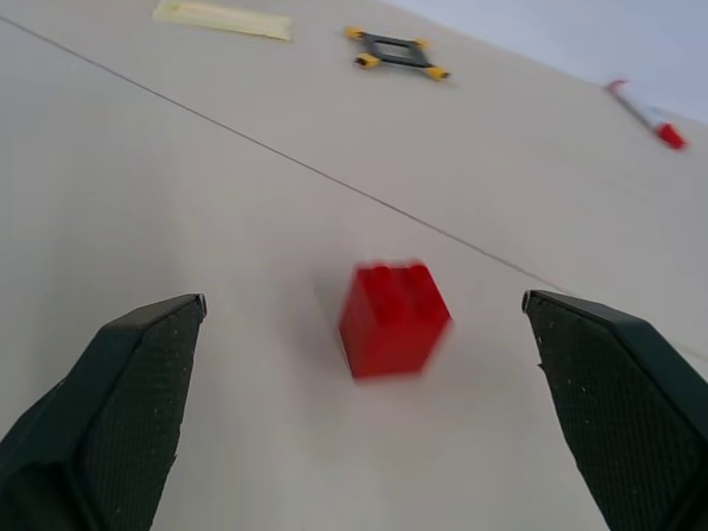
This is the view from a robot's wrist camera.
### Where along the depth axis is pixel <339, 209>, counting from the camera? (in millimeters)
278 millimeters from the camera.

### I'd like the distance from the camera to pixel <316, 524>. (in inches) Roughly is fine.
I'd say 6 inches.

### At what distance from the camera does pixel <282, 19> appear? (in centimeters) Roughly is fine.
Around 49 centimeters.

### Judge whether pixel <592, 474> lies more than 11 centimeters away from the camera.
no

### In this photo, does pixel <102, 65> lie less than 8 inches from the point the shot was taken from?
no

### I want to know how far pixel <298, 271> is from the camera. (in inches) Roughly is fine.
9 inches, roughly.

